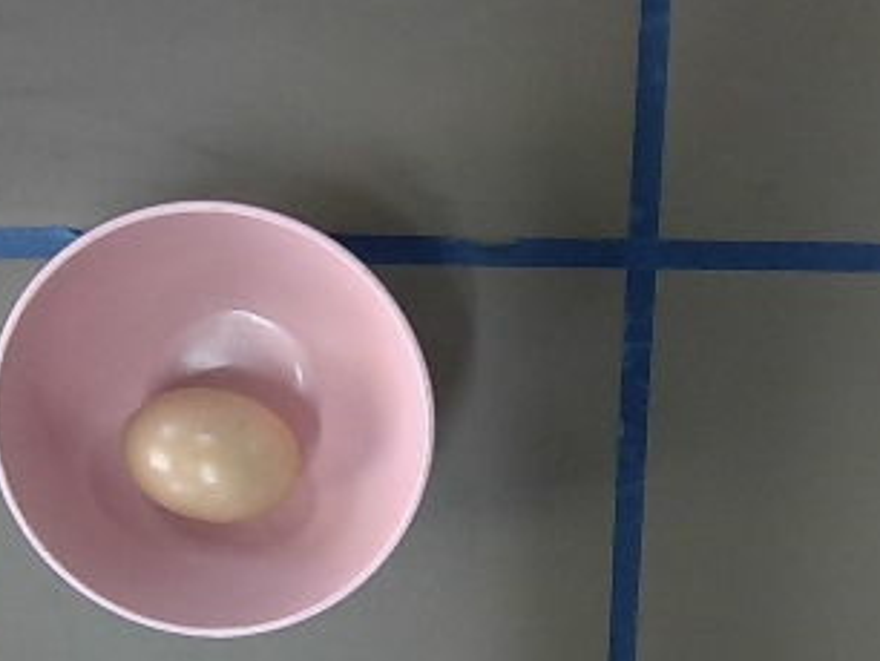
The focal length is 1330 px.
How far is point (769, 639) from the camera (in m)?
0.472
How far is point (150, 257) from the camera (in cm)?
40.8
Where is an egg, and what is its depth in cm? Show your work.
Pixel: (208, 452)
Opposite edges: (125, 454), (300, 454)
Span in pixels = 300 − 125 = 175 px
Real span ≈ 5.7 cm
Distance = focal length × real span ÷ span in pixels = 1330 × 5.7 ÷ 175 = 43.3 cm
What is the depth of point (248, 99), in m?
0.432
